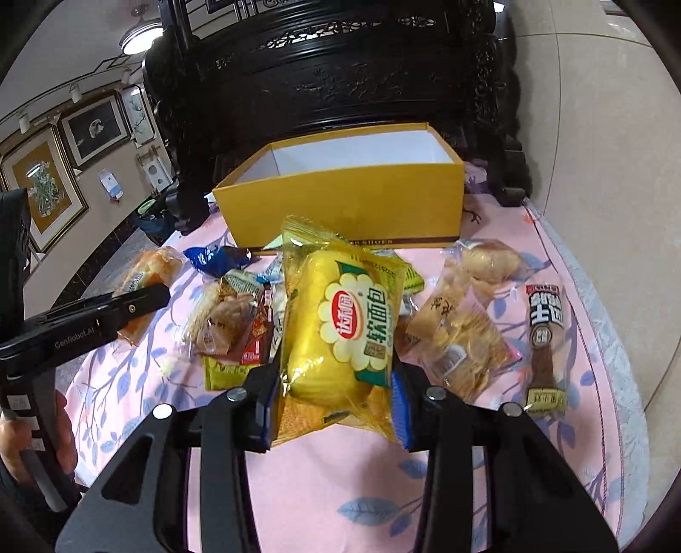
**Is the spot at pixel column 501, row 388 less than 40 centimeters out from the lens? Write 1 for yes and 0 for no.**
1

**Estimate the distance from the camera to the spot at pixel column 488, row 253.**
The estimated depth of the spot at pixel column 488, row 253 from the camera is 24.4 centimeters.

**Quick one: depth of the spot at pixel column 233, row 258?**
The camera sees the spot at pixel column 233, row 258 at a depth of 34.6 centimeters.

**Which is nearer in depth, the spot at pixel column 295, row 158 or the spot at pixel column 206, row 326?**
In this photo, of the spot at pixel column 295, row 158 and the spot at pixel column 206, row 326, the one closer to the camera is the spot at pixel column 206, row 326.

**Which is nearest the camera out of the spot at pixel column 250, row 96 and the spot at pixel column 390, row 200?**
Looking at the spot at pixel column 250, row 96 and the spot at pixel column 390, row 200, what sits nearer the lens is the spot at pixel column 390, row 200.

